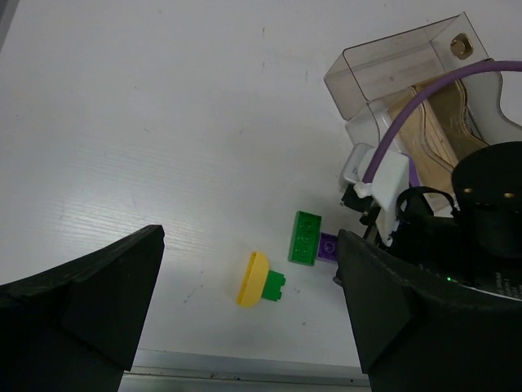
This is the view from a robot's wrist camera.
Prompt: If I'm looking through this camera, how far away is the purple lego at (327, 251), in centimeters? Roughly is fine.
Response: 39

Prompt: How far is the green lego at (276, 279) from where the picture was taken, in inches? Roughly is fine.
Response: 14

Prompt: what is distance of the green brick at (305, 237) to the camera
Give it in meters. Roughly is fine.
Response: 0.40

